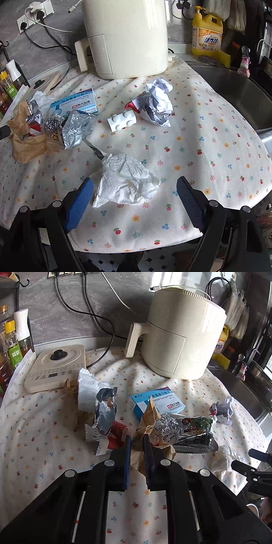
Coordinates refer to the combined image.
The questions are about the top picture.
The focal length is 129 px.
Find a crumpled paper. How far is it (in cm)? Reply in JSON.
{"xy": [155, 102], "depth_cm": 16.7}
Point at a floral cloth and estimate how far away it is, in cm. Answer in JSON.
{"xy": [208, 146], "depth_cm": 15.8}
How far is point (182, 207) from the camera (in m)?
0.126
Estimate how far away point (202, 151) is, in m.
0.155
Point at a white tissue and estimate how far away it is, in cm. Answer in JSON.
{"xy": [126, 180], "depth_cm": 13.9}
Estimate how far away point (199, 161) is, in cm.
15.0
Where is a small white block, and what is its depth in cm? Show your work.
Position in the image: (122, 122)
Edges: (109, 125), (135, 115)
Size in pixels = sqrt((135 - 109)^2 + (125 - 115)^2) = 28 px
Actual size: about 4.2 cm
Distance = focal length * actual size / size in pixels = 129 * 4.2 / 28 = 19.4 cm
